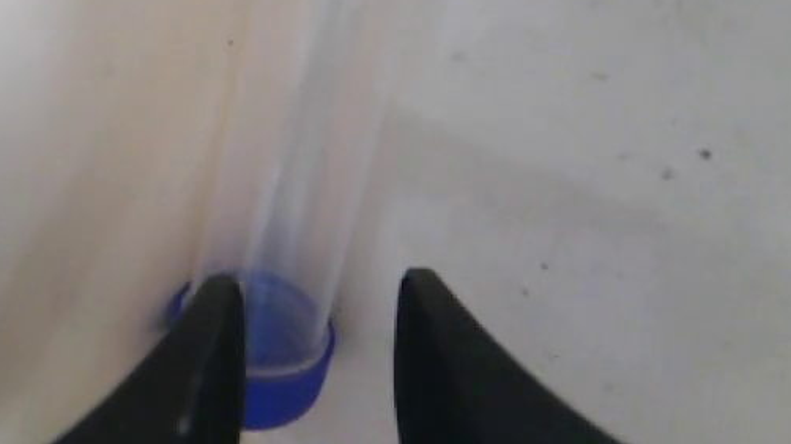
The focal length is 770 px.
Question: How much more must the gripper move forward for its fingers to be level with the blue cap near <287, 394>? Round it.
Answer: 3 cm.

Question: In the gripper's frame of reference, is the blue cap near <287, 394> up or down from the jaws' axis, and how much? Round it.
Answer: 4 cm down.

